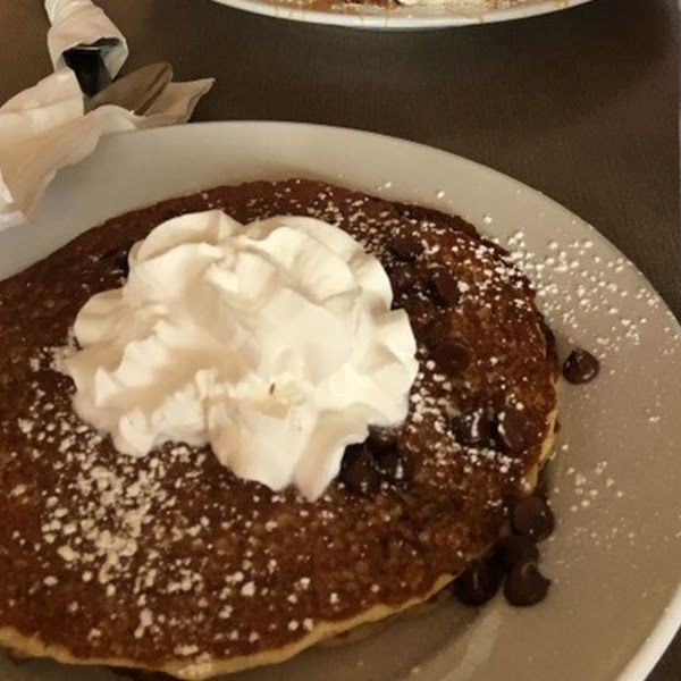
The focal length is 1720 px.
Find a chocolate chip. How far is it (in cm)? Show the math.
Location: (478, 581)
Opposite edges: (459, 599), (498, 563)
Span in pixels = sqrt((498 - 459)^2 + (599 - 563)^2) = 53 px
True span: about 1.3 cm
Distance from the camera = focal length * true span / span in pixels = 1720 * 1.3 / 53 = 42.2 cm
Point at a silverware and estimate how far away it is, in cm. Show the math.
Location: (134, 89)
Opposite edges: (85, 109), (171, 74)
Span in pixels = sqrt((171 - 85)^2 + (109 - 74)^2) = 93 px
True span: about 3.0 cm
Distance from the camera = focal length * true span / span in pixels = 1720 * 3.0 / 93 = 55.5 cm
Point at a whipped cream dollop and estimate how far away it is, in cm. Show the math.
Location: (246, 346)
Opposite edges: (80, 343), (413, 353)
Span in pixels = sqrt((413 - 80)^2 + (353 - 343)^2) = 333 px
True span: about 8.0 cm
Distance from the camera = focal length * true span / span in pixels = 1720 * 8.0 / 333 = 41.3 cm
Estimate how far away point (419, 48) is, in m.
0.60
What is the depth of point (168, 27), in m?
0.62
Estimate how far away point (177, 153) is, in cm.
51.0
